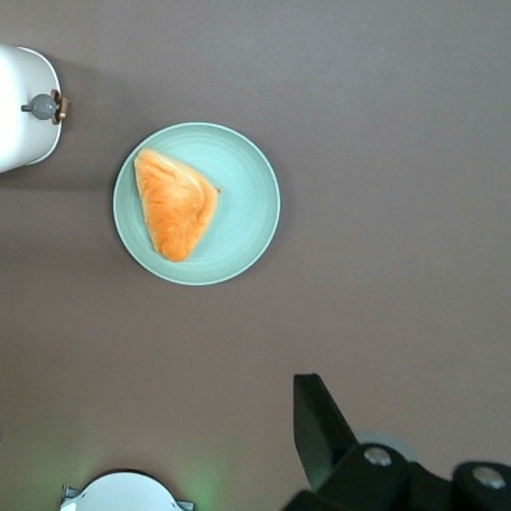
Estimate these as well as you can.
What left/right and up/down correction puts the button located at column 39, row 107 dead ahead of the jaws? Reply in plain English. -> 0.123 m to the left and 0.098 m up.
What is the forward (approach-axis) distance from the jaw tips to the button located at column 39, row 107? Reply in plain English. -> Estimated 0.324 m.
